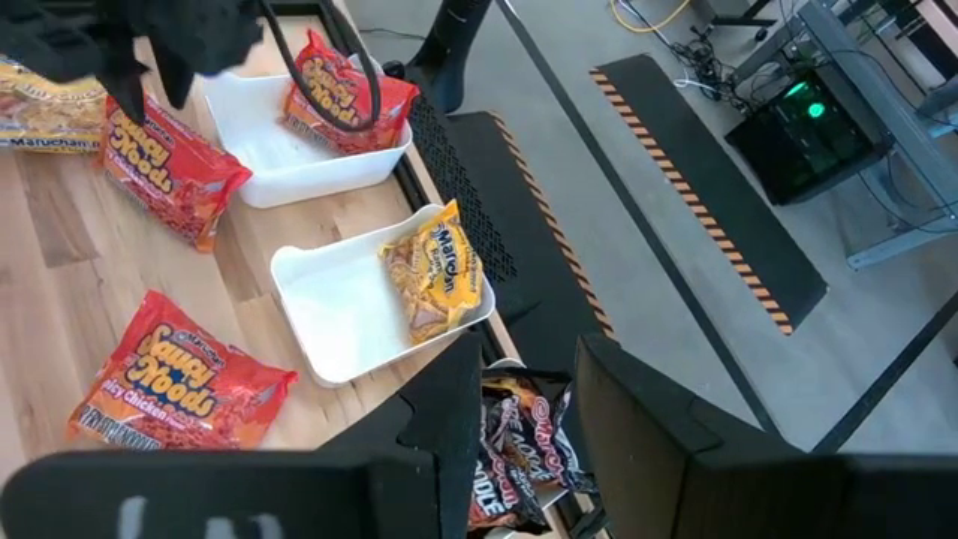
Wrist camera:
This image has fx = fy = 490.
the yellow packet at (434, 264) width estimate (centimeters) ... 10
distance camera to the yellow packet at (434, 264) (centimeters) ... 49
